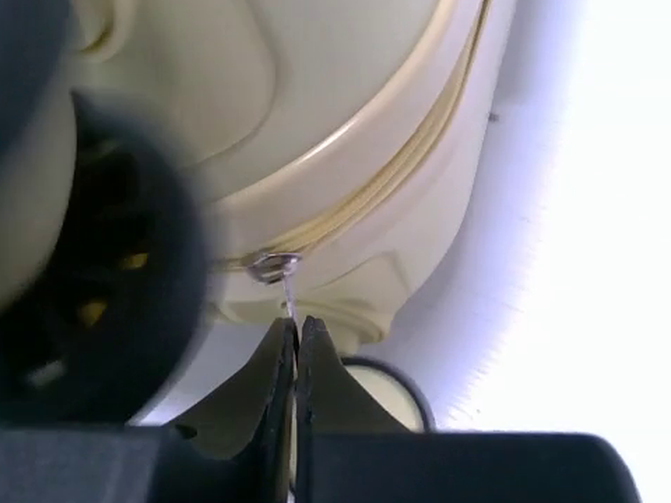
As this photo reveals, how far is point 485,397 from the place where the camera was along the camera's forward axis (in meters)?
0.217

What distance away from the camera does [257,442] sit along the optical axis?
69 millimetres

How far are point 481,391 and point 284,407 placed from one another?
14.9cm

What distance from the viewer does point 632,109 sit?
0.263m

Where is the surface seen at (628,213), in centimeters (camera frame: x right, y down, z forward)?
(12.7, -1.6, 23.8)

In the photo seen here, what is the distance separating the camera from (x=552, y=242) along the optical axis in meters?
0.241

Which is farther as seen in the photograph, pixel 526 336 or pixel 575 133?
pixel 575 133

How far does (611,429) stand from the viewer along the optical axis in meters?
0.198

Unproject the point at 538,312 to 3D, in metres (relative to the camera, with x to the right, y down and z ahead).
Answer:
(0.085, 0.025, 0.228)

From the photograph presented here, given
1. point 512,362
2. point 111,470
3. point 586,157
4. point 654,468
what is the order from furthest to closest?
1. point 586,157
2. point 512,362
3. point 654,468
4. point 111,470

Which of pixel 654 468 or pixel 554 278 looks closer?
pixel 654 468

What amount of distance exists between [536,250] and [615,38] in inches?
5.15

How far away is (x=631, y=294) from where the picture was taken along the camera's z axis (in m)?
0.221

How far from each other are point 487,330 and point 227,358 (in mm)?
121

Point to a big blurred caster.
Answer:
(130, 292)

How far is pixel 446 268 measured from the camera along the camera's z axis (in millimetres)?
250

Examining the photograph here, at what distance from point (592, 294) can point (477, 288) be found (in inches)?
1.81

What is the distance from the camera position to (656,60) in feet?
0.893
